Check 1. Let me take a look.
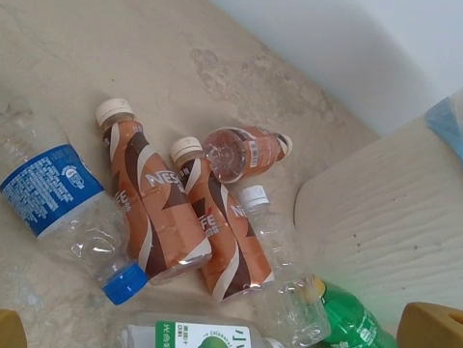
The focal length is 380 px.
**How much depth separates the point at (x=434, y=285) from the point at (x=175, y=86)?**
Roughly 64 mm

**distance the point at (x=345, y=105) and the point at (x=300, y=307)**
Roughly 553 mm

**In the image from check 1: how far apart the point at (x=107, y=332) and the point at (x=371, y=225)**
Roughly 288 mm

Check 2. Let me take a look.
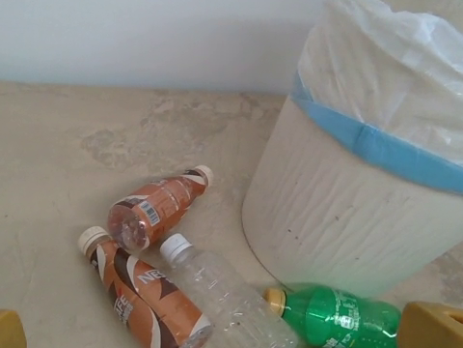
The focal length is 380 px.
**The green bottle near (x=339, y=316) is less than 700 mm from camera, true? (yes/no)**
Yes

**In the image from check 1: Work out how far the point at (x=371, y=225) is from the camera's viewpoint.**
Roughly 414 mm

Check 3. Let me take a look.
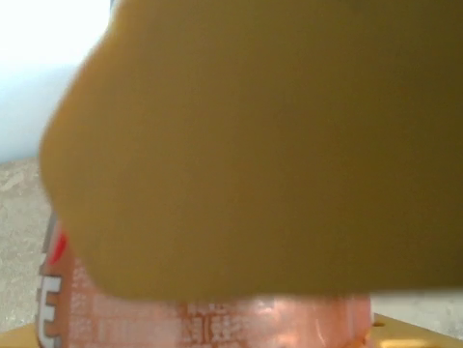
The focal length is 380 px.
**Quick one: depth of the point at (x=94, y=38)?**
Roughly 591 mm

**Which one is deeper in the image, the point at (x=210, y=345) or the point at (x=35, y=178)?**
The point at (x=35, y=178)

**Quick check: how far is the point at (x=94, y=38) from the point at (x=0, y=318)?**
Roughly 430 mm

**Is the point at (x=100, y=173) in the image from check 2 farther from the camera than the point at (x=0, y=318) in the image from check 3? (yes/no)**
Yes

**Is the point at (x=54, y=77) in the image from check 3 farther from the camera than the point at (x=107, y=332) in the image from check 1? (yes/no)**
Yes

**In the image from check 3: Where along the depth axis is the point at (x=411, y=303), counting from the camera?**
Roughly 537 mm

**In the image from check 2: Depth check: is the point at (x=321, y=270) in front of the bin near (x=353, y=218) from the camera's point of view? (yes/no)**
No

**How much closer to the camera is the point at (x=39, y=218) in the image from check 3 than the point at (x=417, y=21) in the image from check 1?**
154 mm

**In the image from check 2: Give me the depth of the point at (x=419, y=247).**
Roughly 355 mm

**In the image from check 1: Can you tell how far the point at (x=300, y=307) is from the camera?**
Roughly 354 mm

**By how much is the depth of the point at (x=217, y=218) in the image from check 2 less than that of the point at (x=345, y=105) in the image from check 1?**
312 mm

